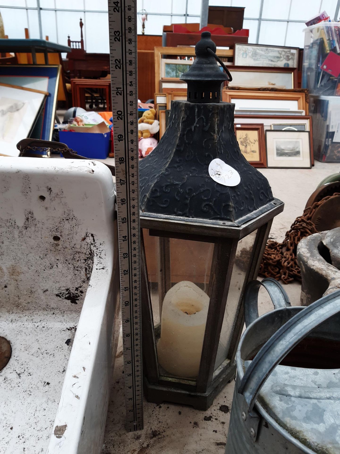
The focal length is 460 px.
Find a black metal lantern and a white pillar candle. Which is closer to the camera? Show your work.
Black metal lantern: pixel (199, 241), depth ≈ 75.3 cm
White pillar candle: pixel (183, 329), depth ≈ 83.1 cm
Comparison: 75.3 < 83.1
Closer to the camera: black metal lantern
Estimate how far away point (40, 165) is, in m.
0.808
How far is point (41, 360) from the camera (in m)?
0.846
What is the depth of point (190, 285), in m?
0.813
